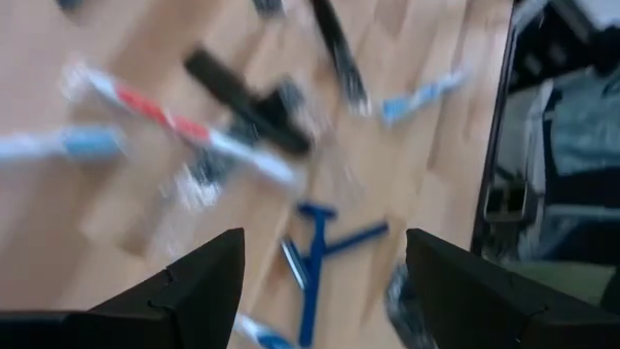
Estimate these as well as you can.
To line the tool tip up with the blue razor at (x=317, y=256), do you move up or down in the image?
down
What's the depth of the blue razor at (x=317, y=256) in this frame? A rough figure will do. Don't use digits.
twenty-seven centimetres
